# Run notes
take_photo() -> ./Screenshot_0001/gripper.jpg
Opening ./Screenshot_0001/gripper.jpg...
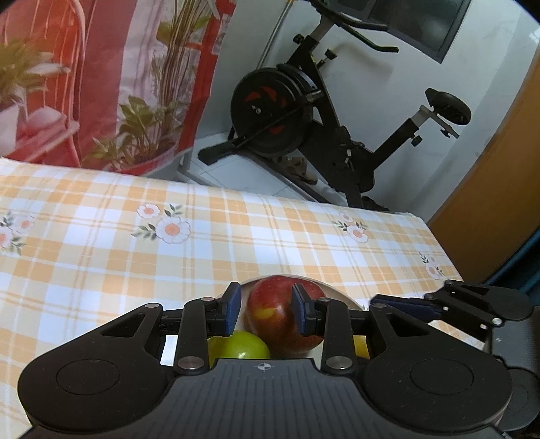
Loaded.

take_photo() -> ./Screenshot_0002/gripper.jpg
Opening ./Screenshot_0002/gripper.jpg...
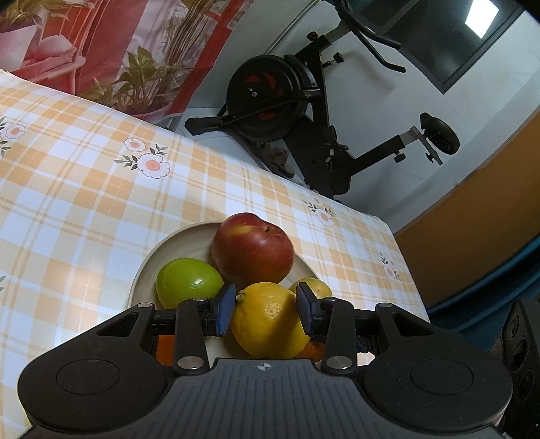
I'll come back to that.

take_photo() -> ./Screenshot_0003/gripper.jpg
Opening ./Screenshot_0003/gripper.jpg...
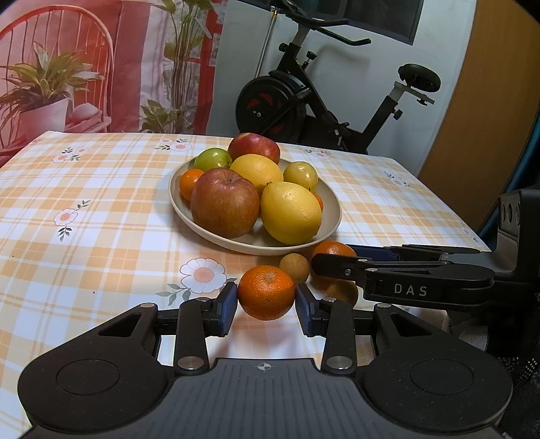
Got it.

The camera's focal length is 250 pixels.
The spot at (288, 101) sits 119.8 cm from the camera.
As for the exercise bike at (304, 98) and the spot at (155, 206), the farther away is the exercise bike at (304, 98).
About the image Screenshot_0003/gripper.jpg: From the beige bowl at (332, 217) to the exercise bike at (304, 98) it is 110.8 cm.
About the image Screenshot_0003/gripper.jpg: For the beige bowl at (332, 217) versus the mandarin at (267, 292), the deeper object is the beige bowl.
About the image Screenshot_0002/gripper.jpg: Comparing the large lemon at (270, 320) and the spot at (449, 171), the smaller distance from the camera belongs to the large lemon at (270, 320).
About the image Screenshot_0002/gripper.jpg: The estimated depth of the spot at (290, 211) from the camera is 35.4 cm.
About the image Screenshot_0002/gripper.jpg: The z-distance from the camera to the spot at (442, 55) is 87.0 cm.
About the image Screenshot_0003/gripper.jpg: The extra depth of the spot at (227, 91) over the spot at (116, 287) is 123.4 cm.
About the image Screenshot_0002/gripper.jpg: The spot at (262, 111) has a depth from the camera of 117.7 cm.
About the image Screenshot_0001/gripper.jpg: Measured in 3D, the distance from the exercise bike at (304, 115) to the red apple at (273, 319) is 108.7 cm.
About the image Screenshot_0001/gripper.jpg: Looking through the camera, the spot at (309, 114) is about 106.3 cm away.
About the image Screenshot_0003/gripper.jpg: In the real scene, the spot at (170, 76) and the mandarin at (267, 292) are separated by 85.4 cm, point to point.
